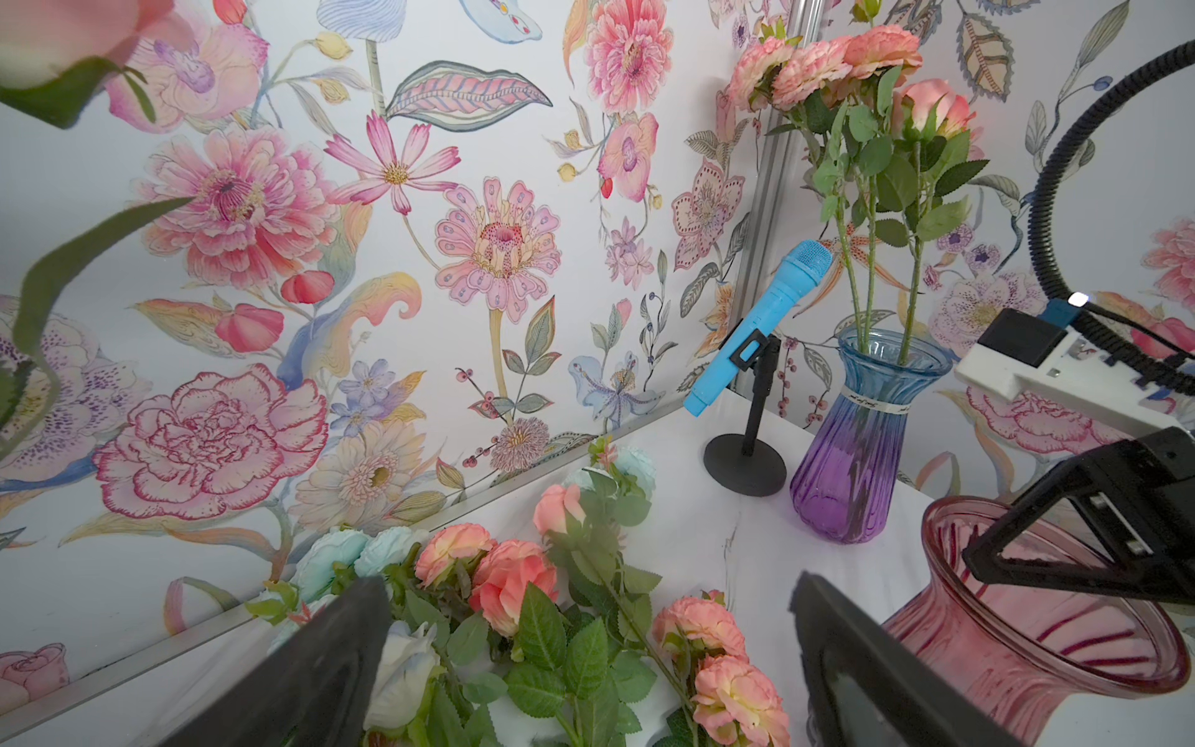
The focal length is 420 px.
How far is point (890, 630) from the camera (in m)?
0.253
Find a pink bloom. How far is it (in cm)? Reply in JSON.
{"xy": [209, 444], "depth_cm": 35.5}
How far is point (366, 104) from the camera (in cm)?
34.0
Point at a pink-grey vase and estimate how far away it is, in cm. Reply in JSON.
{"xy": [1022, 647], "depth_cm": 18.9}
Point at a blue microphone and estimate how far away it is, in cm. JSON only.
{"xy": [806, 263], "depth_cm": 46.8}
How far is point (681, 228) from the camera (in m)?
0.627
